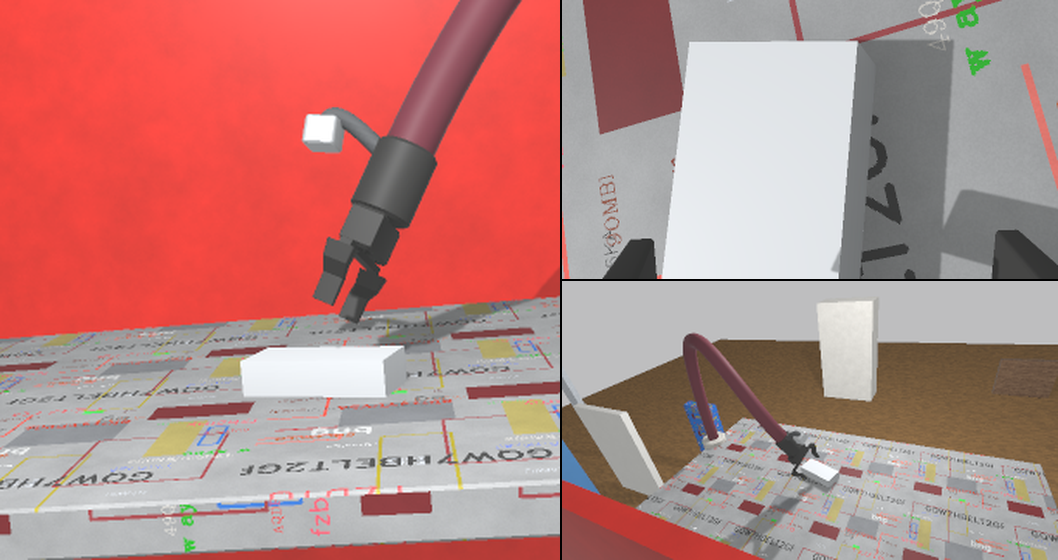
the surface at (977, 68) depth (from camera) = 6.9 inches
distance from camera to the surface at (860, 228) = 6.8 inches
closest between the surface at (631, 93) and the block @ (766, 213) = The block @ (766, 213)
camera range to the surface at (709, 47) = 6.8 inches
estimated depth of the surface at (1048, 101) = 6.6 inches
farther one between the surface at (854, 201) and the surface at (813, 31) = The surface at (813, 31)
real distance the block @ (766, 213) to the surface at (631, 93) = 3.2 inches
